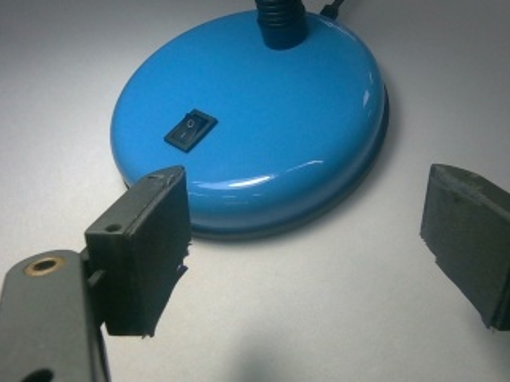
[INFO] the small black switch near (188,131) major axis length (inches): 0.8
[INFO] viewer distance to the small black switch near (188,131) (inches): 6.1
